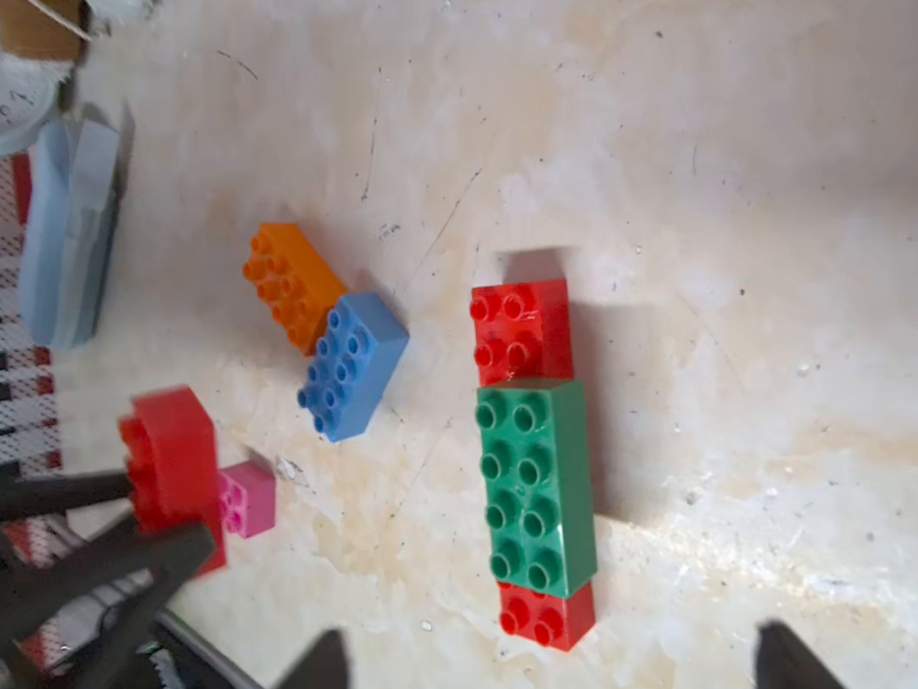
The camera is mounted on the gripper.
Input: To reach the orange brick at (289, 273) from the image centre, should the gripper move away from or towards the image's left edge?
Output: Towards
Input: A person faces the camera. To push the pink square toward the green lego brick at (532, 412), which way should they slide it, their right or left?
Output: Left
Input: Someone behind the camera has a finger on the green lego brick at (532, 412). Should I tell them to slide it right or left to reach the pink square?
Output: Left
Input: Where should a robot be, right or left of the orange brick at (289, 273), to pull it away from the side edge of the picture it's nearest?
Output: Right
